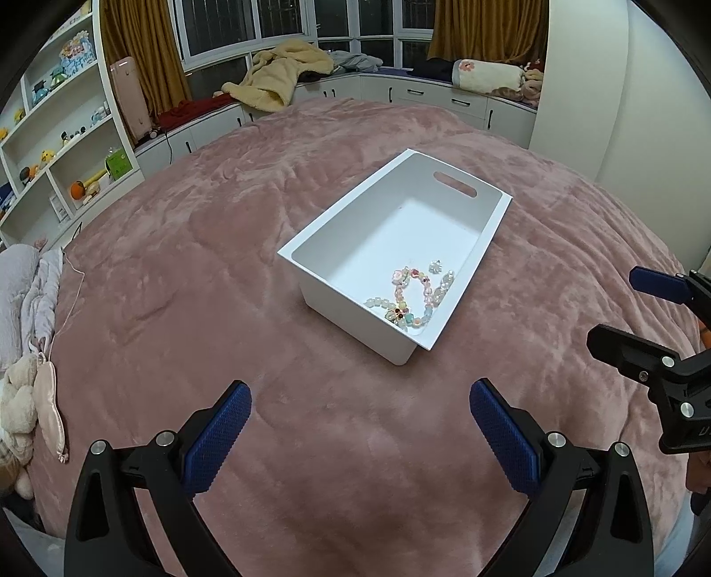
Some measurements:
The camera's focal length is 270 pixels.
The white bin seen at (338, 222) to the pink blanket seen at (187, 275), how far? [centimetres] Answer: About 26.4 cm.
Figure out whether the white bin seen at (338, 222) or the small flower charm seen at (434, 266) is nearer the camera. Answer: The white bin.
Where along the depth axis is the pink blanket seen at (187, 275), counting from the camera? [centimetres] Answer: About 37.8 cm.
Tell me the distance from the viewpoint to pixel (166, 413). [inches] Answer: About 10.5 in.
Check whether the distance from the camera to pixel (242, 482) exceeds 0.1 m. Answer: Yep.
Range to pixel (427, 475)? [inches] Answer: About 9.5 in.
